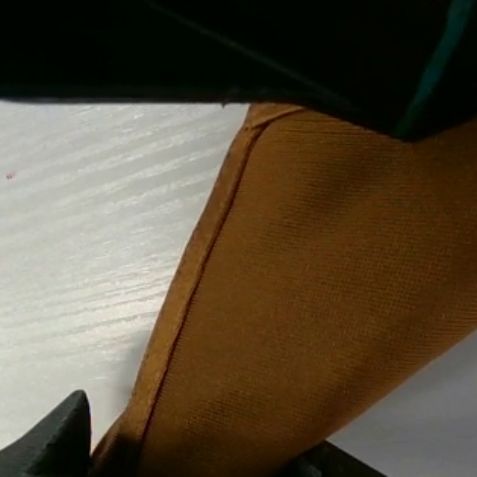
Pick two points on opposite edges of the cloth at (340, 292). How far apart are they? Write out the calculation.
Actual span ≈ 5.3 cm
Endpoints: (226, 160), (411, 374)
Span in the image = √((411 - 226)² + (374 - 160)²) = 283 px
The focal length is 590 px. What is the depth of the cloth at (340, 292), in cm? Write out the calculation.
Distance from the camera = focal length × actual span / span in the image = 590 × 5.3 / 283 = 11.0 cm
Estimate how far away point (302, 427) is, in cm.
11.1
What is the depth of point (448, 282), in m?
0.10
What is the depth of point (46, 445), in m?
0.10
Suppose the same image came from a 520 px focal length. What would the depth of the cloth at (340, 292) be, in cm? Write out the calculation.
Distance from the camera = focal length × actual span / span in the image = 520 × 5.3 / 283 = 9.7 cm
